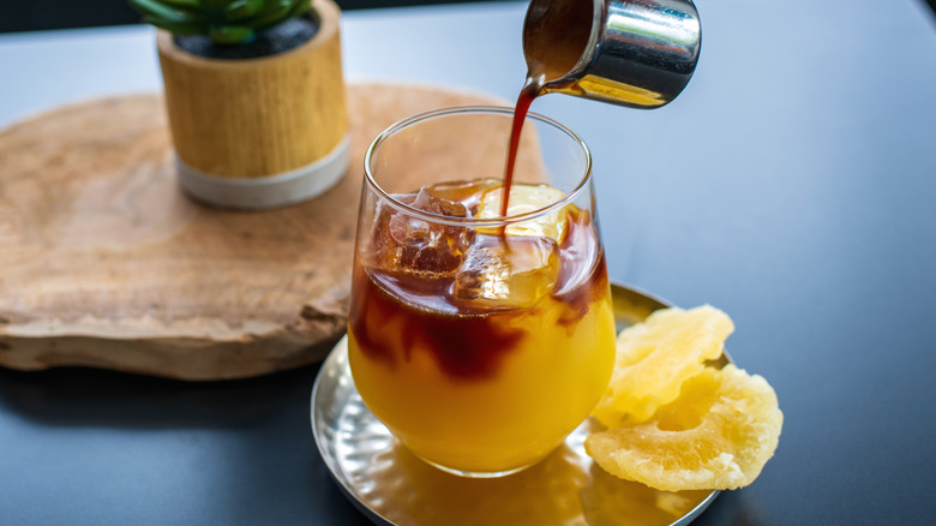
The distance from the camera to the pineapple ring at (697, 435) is 48.7 centimeters.
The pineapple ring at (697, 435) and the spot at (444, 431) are 8.5 centimeters apart.
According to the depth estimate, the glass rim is 44.6 centimeters from the camera.
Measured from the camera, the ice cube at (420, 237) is 47.0 centimeters away.
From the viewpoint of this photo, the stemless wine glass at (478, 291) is 46.7 centimeters away.
